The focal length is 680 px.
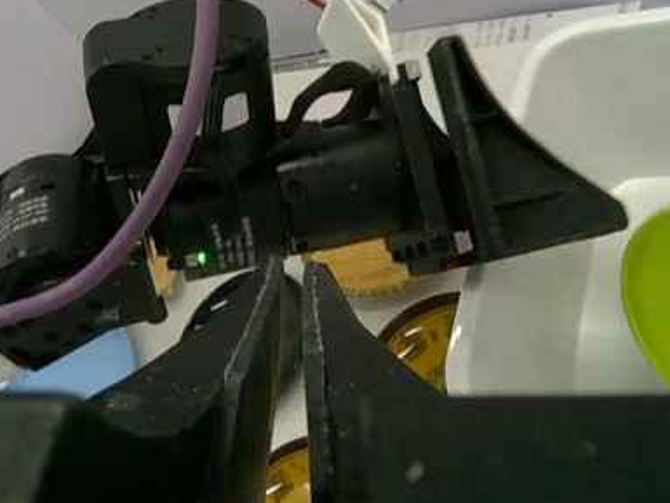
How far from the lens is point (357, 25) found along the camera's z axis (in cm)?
30.0

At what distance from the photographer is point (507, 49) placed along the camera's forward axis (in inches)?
27.95

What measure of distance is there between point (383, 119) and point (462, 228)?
6.0cm

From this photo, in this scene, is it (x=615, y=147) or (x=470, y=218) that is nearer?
(x=470, y=218)

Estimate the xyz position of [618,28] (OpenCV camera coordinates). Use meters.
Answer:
(0.177, -0.139, 0.416)

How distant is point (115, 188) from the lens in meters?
0.268

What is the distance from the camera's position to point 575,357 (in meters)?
0.472

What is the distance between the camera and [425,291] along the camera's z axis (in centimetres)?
58.7

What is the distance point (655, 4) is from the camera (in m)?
0.658

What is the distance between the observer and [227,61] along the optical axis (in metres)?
0.236

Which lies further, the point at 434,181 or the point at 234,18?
the point at 434,181

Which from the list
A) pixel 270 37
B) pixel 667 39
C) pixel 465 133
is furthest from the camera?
pixel 270 37

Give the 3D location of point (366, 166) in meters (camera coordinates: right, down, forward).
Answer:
(0.014, -0.038, 0.297)

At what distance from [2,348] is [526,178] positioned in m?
0.236

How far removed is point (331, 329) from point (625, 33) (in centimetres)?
39.3

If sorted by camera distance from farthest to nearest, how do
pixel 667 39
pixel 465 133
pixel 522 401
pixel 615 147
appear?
pixel 615 147 → pixel 667 39 → pixel 465 133 → pixel 522 401

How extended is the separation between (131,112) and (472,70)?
0.144 metres

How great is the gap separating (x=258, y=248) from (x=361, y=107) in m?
0.081

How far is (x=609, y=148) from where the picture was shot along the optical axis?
495 millimetres

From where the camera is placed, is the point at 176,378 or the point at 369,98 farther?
the point at 369,98

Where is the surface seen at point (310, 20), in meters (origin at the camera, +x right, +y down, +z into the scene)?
(-0.031, -0.293, 0.841)

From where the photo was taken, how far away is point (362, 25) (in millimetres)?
298

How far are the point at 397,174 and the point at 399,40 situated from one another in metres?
0.553
